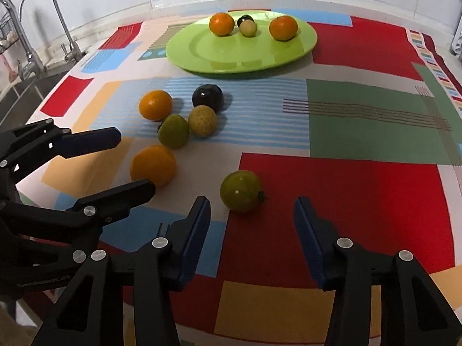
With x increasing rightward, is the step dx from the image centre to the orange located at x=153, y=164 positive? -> No.
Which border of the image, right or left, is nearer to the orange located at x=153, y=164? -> Left.
